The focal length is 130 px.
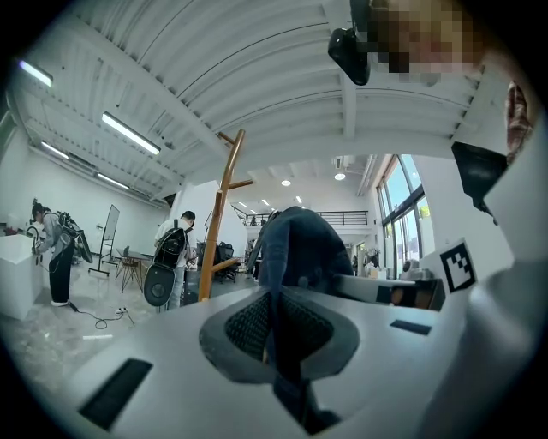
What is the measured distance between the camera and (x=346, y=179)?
6.65 m

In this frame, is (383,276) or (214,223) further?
(383,276)

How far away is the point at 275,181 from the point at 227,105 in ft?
23.01

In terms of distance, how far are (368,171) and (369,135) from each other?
4618 millimetres

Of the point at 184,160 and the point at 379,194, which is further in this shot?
the point at 379,194

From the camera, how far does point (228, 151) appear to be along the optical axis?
2.12 metres

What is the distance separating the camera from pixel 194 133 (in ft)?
5.07

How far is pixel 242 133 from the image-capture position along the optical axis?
508 millimetres

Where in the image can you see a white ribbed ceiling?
(257, 68)

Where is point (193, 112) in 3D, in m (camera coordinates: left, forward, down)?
(1.155, 1.386, -1.568)

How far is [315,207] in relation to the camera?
287.88 inches

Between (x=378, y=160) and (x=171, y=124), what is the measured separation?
6492 millimetres

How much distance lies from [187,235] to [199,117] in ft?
5.65

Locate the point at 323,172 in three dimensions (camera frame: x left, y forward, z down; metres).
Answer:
(-2.731, 6.535, -2.566)

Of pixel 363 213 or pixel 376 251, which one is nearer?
pixel 376 251

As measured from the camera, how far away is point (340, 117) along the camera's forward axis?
133.7 cm

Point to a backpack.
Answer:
(175, 249)

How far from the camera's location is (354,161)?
5.01 m

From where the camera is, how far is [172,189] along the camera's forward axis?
343.8 cm
